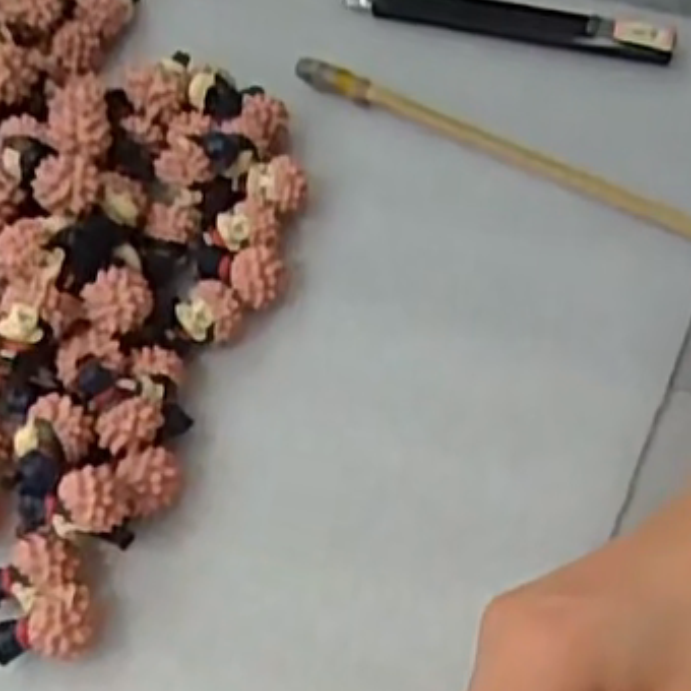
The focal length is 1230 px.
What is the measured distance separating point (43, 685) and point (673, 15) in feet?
1.105

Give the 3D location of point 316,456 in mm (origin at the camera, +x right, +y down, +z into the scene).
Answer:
(-9, 36, 402)

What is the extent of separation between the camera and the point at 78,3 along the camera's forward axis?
1.665ft

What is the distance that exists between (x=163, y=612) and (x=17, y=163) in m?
0.167

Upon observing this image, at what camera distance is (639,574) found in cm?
29.3

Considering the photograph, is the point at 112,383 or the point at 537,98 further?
the point at 537,98

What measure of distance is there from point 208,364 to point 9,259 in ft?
0.239

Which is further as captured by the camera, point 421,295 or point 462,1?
point 462,1

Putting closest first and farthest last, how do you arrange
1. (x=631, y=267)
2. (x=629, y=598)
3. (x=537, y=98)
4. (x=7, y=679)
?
(x=629, y=598) → (x=7, y=679) → (x=631, y=267) → (x=537, y=98)

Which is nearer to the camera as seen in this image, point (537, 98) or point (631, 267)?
point (631, 267)

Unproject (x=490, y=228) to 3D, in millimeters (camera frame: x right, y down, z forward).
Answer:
(53, -43, 445)

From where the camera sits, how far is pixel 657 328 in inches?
16.26

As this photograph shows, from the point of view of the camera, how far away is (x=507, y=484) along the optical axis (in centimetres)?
38.9

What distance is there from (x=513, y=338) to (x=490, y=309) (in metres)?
0.015

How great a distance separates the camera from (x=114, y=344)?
0.400 meters

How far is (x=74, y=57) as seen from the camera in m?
0.498

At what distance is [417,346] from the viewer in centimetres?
42.3

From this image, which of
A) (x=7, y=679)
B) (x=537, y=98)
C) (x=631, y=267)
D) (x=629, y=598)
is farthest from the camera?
(x=537, y=98)

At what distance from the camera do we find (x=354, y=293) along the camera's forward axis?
437 mm

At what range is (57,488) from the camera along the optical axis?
376 mm

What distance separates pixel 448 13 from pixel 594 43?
2.42 inches

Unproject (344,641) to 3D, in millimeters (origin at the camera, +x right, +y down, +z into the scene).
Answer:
(0, 88, 371)

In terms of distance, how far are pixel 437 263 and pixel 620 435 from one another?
0.093m
